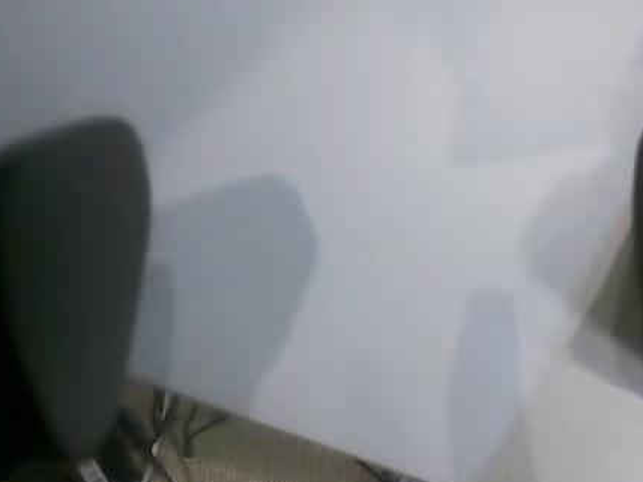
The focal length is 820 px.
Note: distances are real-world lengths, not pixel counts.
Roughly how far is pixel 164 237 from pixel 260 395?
4.2 centimetres

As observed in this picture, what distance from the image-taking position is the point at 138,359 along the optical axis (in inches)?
7.24

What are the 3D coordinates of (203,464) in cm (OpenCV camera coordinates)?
(-13.6, 26.6, 100.3)

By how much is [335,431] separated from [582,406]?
6.3cm

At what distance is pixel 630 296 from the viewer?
201 millimetres

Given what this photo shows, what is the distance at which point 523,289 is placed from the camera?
19.7 centimetres

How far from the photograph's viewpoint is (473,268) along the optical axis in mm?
194

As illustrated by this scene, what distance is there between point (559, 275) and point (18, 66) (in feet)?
0.428

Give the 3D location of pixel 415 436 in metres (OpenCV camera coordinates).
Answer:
(0.023, 0.047, 0.197)

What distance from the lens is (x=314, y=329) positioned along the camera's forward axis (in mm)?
190

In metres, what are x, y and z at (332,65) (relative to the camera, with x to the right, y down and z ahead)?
(0.003, -0.040, 0.183)

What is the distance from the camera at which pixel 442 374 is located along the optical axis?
19.6 centimetres

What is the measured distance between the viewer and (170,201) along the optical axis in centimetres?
18.1

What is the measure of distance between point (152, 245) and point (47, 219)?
96 millimetres

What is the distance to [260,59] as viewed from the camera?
7.09 inches

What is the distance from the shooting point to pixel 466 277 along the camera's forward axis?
0.638 feet

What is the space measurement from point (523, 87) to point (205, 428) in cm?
86.7
